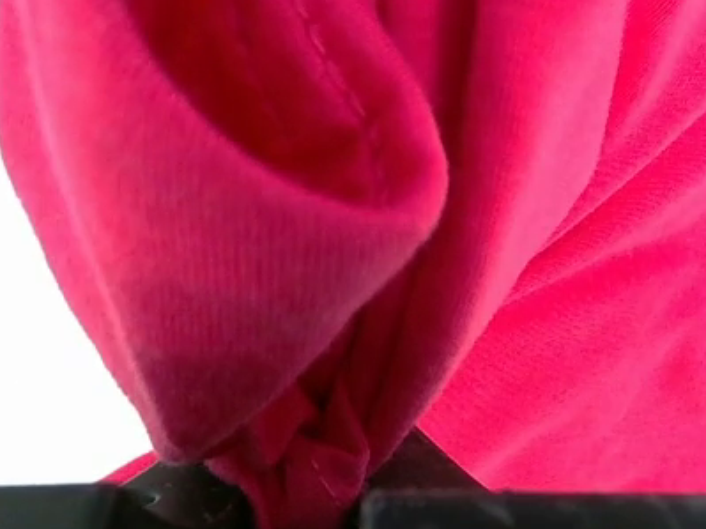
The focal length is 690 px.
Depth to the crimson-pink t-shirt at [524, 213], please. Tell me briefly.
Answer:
I'd estimate 0.106 meters.
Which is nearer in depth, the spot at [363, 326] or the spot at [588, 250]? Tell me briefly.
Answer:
The closer one is the spot at [363, 326].
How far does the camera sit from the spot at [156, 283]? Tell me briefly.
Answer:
0.078 meters, roughly.
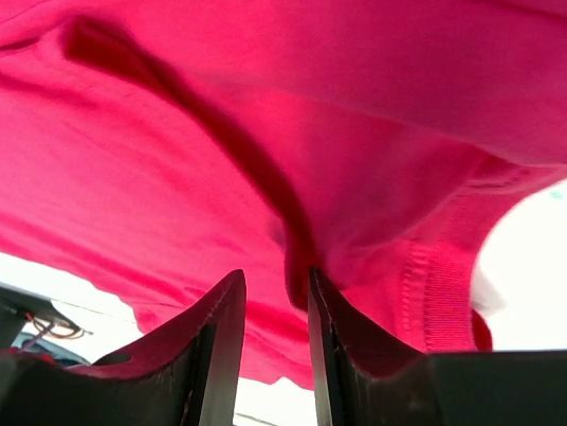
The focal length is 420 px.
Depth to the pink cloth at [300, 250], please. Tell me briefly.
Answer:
I'd estimate 0.174 meters.
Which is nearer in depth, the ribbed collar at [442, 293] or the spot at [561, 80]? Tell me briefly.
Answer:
The closer one is the spot at [561, 80].
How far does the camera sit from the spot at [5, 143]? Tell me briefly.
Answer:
0.210 meters, roughly.
